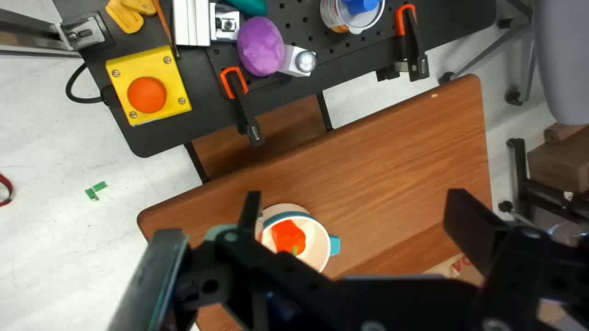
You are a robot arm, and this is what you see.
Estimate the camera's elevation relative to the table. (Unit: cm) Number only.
47.8
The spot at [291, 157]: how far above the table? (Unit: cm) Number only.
0.0
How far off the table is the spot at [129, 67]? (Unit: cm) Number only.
5.5
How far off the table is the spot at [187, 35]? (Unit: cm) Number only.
1.7
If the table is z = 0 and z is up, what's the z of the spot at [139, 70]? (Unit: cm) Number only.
5.4
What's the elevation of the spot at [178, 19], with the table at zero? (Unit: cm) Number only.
1.8
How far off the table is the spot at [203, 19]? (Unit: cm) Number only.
2.0
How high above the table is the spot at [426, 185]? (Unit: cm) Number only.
0.0
